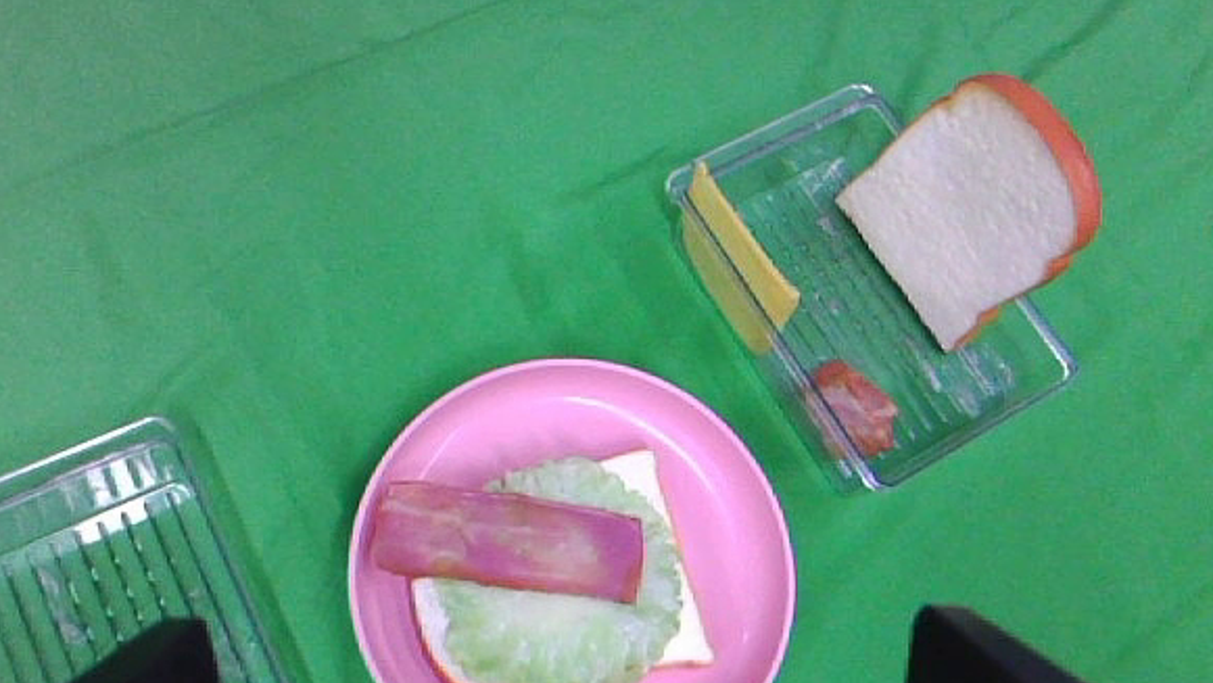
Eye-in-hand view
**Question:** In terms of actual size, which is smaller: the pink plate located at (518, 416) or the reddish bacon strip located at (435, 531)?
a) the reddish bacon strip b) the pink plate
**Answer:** a

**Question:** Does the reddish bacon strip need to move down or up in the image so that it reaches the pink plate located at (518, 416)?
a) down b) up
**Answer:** b

